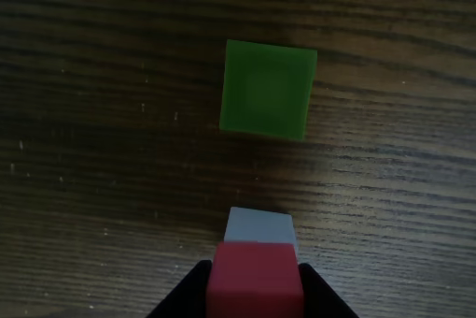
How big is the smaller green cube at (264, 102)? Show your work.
True size ≈ 2.5 cm
Endpoints: (261, 134), (272, 46)
Size in the image = sqrt((272 - 261)^2 + (134 - 46)^2) = 89 px
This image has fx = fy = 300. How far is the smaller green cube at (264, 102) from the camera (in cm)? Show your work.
Distance = focal length * true size / size in the image = 300 * 2.5 / 89 = 8.4 cm
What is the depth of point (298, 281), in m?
0.083
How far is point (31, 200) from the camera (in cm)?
12.8
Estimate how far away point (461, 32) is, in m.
0.106
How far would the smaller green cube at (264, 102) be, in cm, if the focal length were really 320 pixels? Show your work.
Distance = focal length * true size / size in the image = 320 * 2.5 / 89 = 9.0 cm
